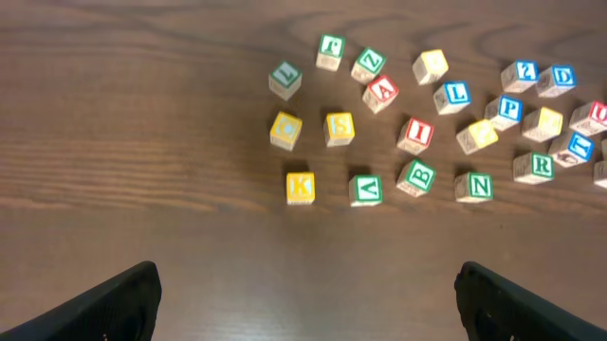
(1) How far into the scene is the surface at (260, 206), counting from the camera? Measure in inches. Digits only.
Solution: 14.2
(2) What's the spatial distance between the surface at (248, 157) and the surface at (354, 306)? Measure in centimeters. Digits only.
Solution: 21.1
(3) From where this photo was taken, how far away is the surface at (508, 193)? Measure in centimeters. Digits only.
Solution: 39.4
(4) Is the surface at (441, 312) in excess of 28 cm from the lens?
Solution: Yep.
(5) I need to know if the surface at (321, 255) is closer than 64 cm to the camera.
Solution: Yep.
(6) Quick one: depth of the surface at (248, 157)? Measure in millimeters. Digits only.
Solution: 375
